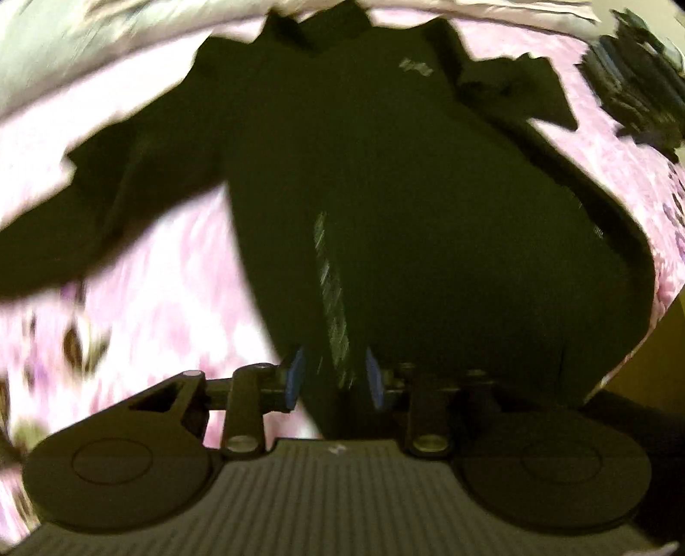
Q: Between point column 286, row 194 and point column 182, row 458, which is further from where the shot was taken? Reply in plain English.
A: Point column 286, row 194 lies farther out.
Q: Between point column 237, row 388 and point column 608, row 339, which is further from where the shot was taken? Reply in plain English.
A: Point column 608, row 339 lies farther out.
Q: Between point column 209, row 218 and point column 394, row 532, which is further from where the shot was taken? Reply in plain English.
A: Point column 209, row 218 lies farther out.
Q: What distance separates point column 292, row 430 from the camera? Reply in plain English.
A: 22.0 cm or so.
